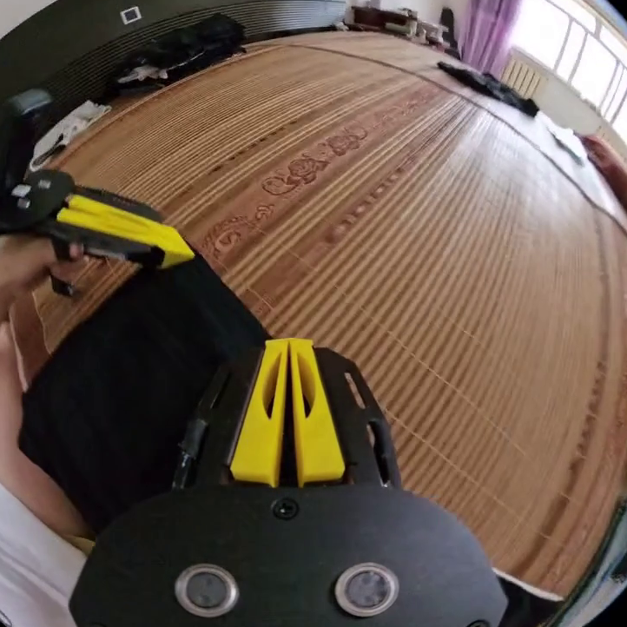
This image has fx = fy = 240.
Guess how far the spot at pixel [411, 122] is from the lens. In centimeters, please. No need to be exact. I'd say 48 cm.
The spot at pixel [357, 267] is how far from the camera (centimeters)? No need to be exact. Roughly 32 cm.
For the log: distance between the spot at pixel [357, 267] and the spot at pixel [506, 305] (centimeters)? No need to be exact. Straight line: 25 cm.
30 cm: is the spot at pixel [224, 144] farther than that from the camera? yes
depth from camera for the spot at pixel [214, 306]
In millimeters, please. Looks like 275 mm.
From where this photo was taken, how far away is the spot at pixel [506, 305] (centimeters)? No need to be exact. 32 cm or so.
